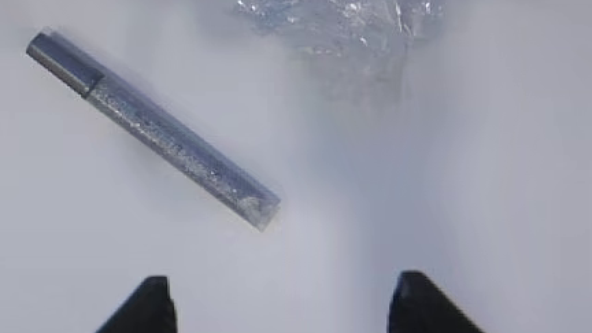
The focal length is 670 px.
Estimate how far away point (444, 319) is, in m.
0.098
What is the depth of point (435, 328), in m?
0.096
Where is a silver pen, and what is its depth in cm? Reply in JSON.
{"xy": [95, 82], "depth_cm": 29.4}
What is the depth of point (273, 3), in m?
0.298
